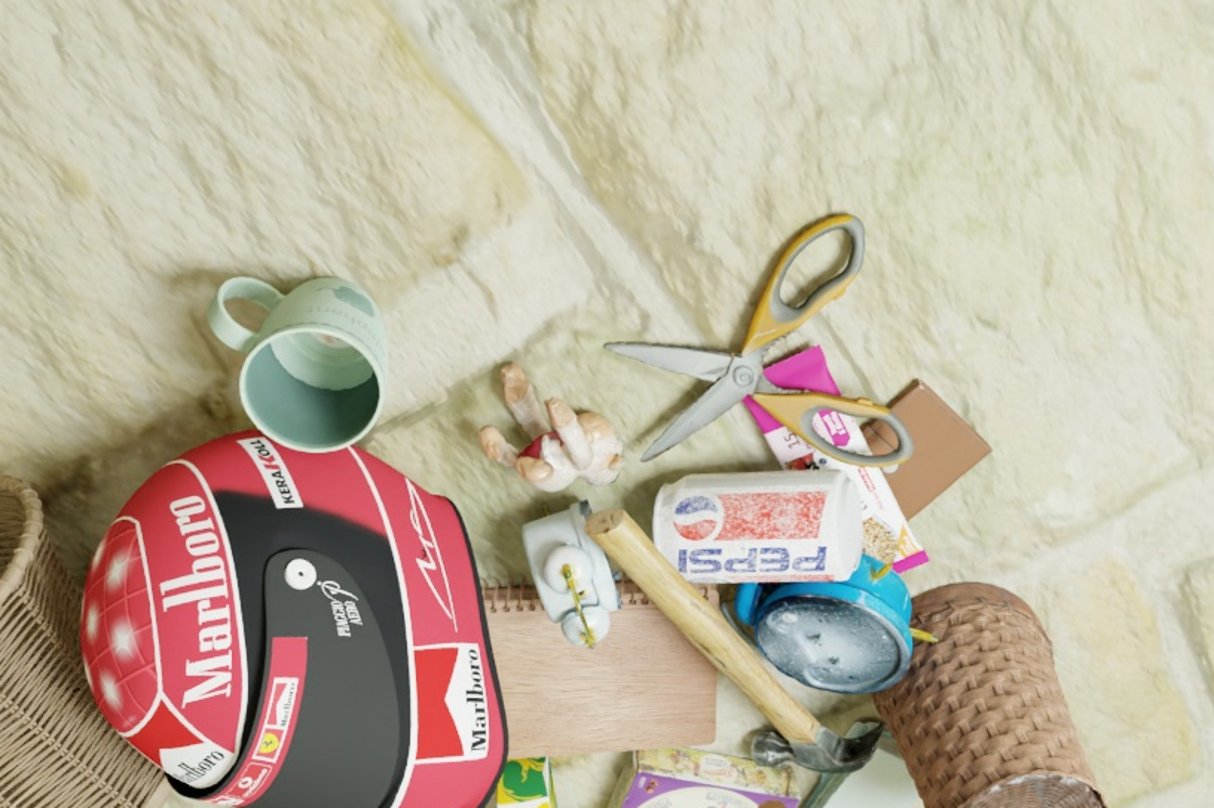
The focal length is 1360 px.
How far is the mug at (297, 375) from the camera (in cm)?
84.2
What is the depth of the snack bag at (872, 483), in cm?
98.8
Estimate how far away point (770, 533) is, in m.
0.924
